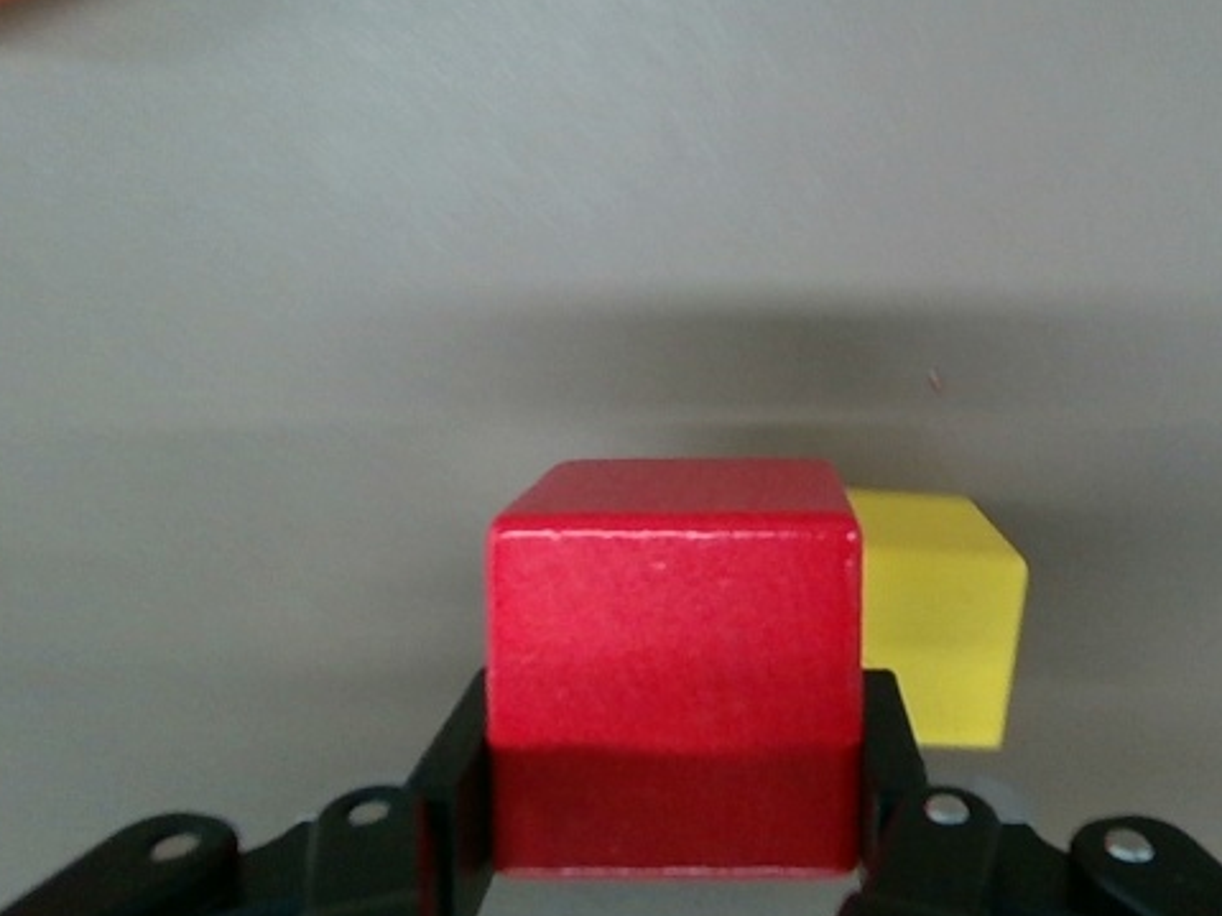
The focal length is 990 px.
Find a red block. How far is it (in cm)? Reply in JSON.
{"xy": [674, 657], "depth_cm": 13.0}
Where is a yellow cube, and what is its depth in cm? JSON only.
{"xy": [950, 613], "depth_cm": 21.5}
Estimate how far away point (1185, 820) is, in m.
0.293
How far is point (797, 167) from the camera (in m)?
0.257
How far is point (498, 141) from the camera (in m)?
0.251
